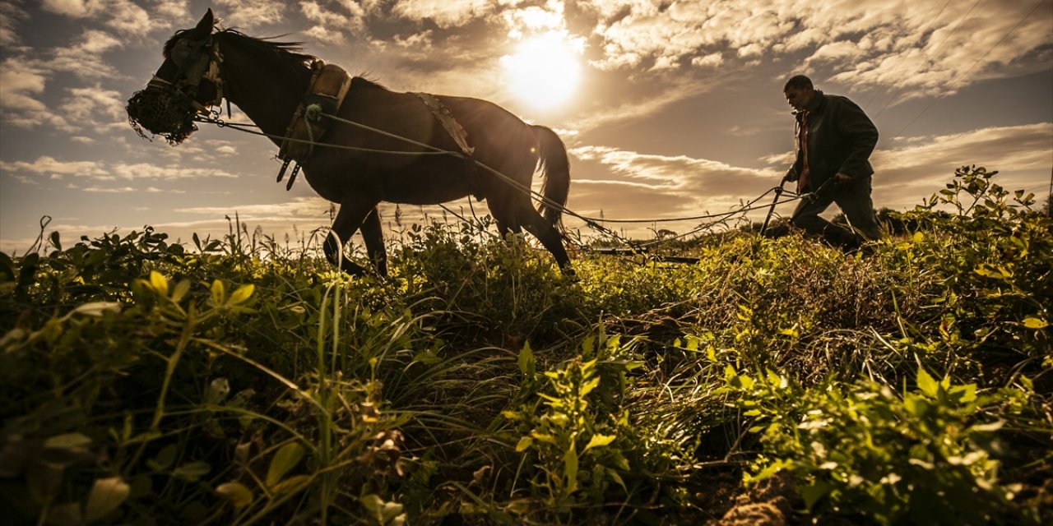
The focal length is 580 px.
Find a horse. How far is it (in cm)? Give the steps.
Position in the image: (364, 145)
Endpoints: (158, 71), (566, 201)
Apparent size = √((566 − 158)² + (201 − 71)²) = 428 px
True size ≈ 263.3 cm
Distance = focal length × true size ÷ apparent size = 580 × 263.3 ÷ 428 = 356.8 cm
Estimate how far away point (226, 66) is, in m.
3.596
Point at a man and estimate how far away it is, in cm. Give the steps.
Position in the image: (831, 163)
Endpoints: (809, 79), (848, 247)
Apparent size = √((848 − 809)² + (247 − 79)²) = 172 px
True size ≈ 125.8 cm
Distance = focal length × true size ÷ apparent size = 580 × 125.8 ÷ 172 = 424.2 cm
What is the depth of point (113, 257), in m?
1.620
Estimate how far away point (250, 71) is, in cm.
357.4
